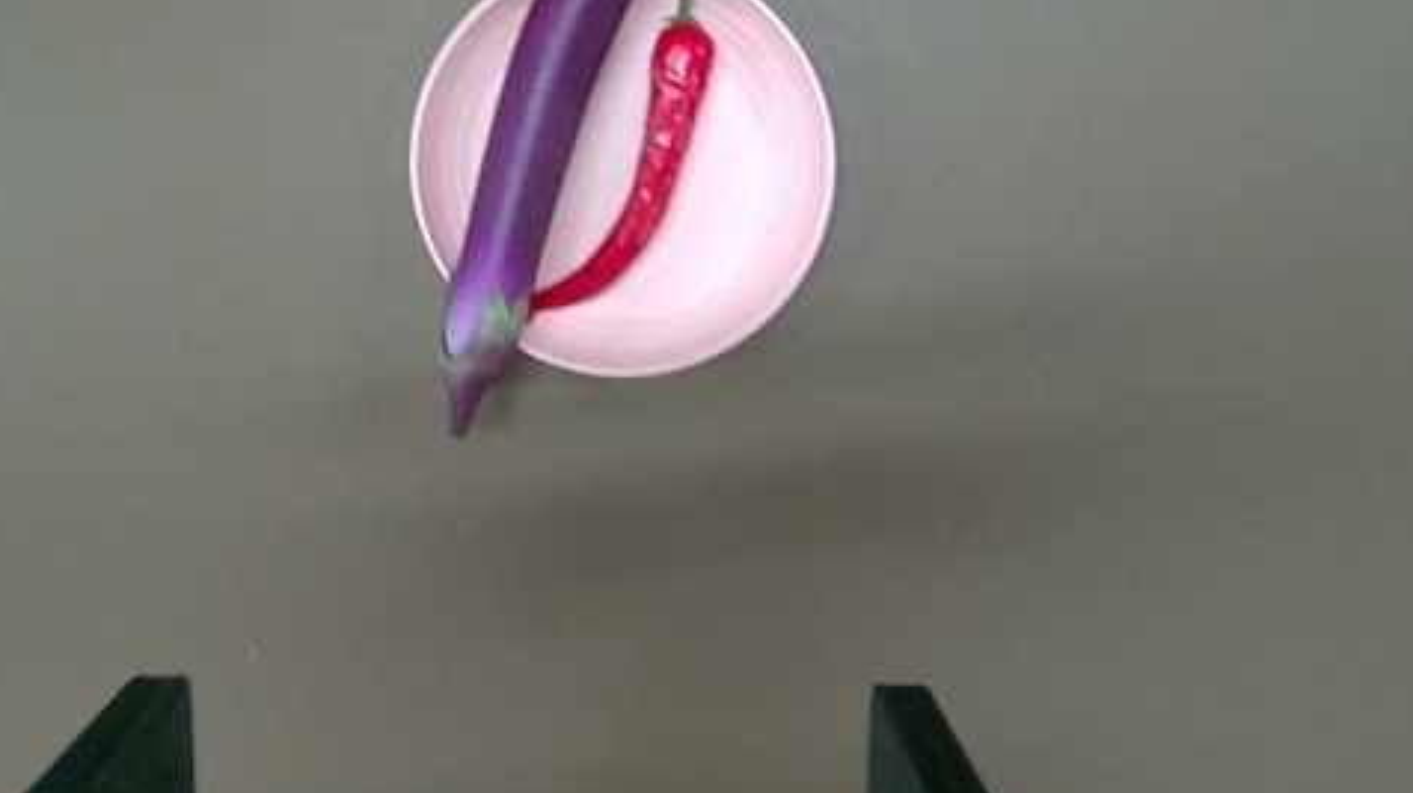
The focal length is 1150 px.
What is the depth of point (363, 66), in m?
0.57
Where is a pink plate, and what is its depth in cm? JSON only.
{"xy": [764, 185], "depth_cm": 54.5}
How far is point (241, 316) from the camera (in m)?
0.58
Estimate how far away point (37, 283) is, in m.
0.59
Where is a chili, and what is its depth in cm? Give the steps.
Pixel: (654, 155)
Endpoints: (577, 305), (706, 31)
Size in pixels = sqrt((706 - 577)**2 + (305 - 31)**2) = 303 px
Real size ~ 14.1 cm
Depth = focal length * real size / size in pixels = 1150 * 14.1 / 303 = 53.5 cm
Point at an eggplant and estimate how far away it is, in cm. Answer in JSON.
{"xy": [538, 141], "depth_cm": 50.5}
